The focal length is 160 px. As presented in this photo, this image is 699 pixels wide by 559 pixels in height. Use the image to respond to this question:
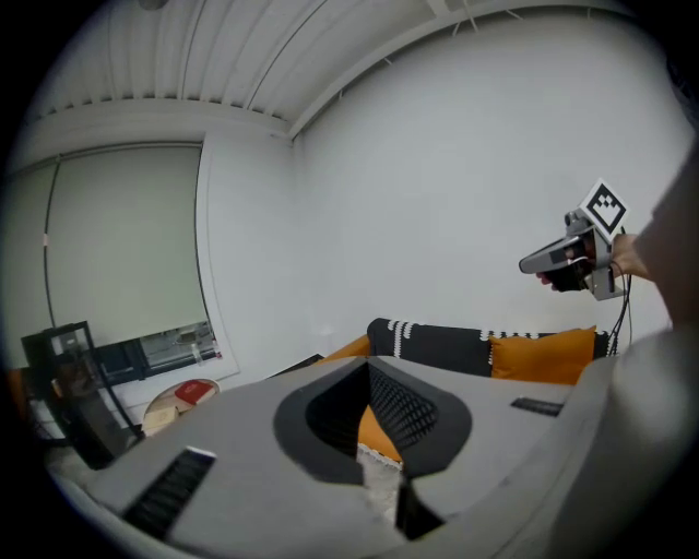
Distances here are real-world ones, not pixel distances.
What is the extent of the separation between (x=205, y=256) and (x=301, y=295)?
93.6 cm

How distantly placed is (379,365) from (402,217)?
38.04 inches

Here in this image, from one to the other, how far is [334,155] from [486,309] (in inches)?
60.39

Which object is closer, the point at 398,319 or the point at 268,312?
the point at 398,319

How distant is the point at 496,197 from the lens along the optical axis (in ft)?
1.967

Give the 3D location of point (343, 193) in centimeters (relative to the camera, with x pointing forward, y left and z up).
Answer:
(118.6, 10.7, 64.2)

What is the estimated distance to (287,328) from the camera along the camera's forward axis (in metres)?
1.482

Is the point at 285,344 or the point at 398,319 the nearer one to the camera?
the point at 398,319

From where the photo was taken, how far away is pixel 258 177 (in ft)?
4.298

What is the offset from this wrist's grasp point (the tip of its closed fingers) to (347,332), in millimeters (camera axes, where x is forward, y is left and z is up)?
(1234, 88, -420)

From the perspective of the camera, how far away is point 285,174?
1514 millimetres

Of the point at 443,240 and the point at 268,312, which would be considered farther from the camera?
the point at 268,312

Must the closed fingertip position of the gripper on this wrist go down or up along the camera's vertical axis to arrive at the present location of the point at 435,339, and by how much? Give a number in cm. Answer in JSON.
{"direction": "down", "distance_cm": 29.8}

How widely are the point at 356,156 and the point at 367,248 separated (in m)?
0.702

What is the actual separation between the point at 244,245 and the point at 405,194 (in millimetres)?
1322

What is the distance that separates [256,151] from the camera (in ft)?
4.169

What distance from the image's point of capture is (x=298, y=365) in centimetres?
150.7

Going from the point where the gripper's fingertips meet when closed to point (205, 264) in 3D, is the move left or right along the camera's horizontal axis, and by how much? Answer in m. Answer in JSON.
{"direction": "left", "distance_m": 1.187}

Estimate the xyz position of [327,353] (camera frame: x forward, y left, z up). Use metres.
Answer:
(1.549, 0.304, -0.773)

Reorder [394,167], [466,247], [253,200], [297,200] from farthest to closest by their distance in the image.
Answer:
1. [297,200]
2. [253,200]
3. [394,167]
4. [466,247]

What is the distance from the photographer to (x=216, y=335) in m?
1.028

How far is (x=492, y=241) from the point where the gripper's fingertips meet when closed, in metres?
0.872

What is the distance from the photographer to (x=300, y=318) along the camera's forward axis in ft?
5.209

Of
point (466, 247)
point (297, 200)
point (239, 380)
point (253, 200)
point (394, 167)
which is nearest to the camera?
point (466, 247)

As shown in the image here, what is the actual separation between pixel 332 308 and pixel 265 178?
4.713ft

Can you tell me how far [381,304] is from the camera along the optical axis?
110.9cm

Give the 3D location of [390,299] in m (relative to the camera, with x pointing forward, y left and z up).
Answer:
(1.062, -0.218, -0.152)
